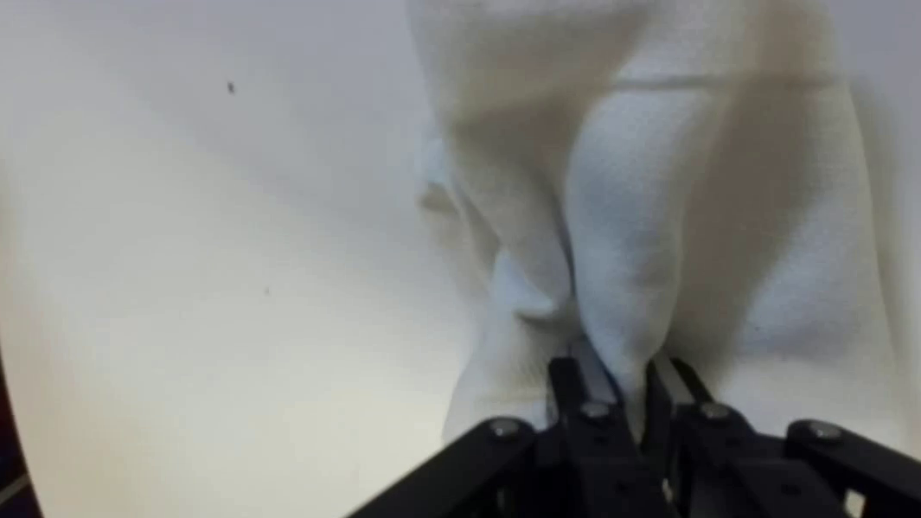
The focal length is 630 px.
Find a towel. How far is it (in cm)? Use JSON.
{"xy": [645, 201], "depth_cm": 14.7}
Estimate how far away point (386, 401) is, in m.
0.211
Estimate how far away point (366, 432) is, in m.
0.217
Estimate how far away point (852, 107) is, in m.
0.152
